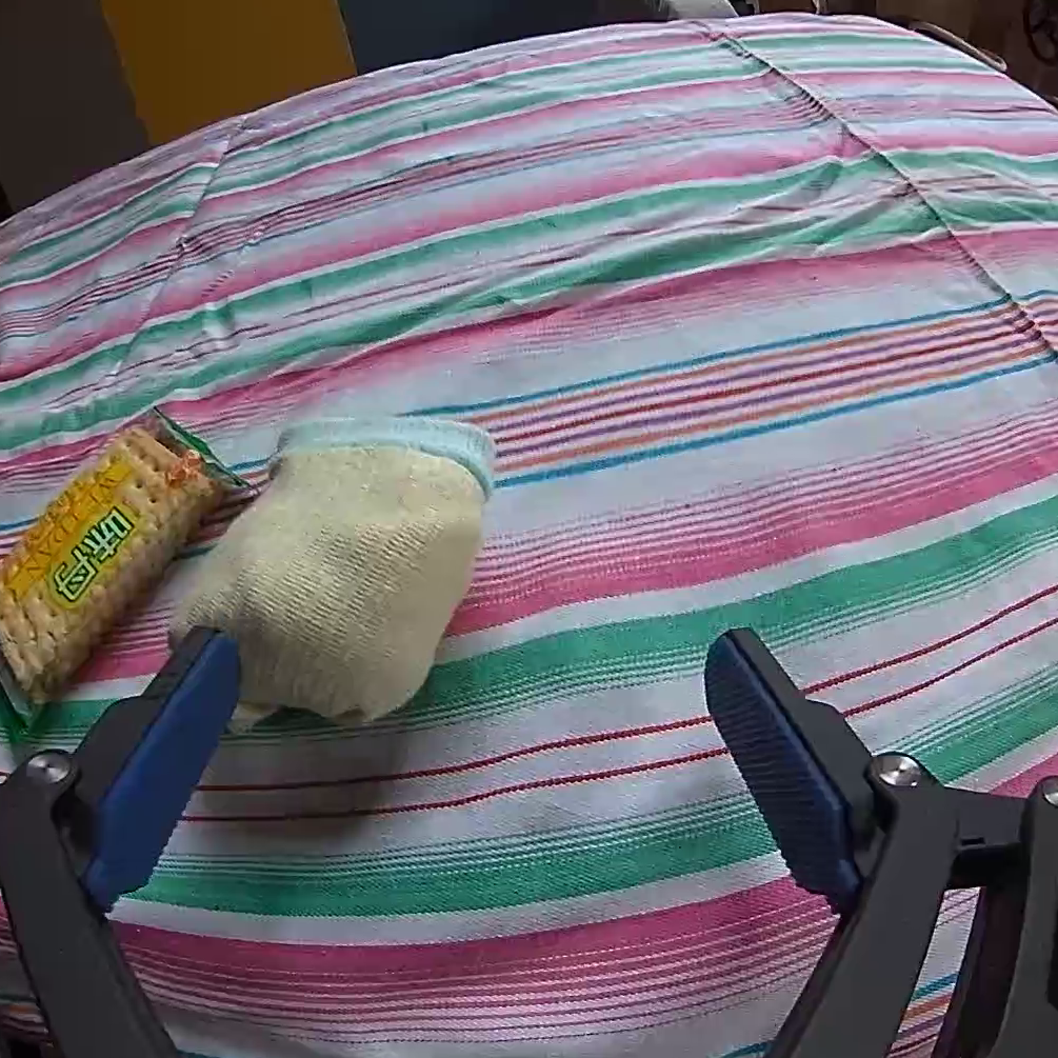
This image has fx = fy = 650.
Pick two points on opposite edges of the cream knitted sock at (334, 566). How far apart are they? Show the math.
Real span: about 4.7 cm
Edges: (233, 520), (450, 619)
Apparent span = sqrt((450 - 233)^2 + (619 - 520)^2) = 239 px
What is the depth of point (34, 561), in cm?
16.6
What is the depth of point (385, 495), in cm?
12.2
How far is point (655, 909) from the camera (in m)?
0.097
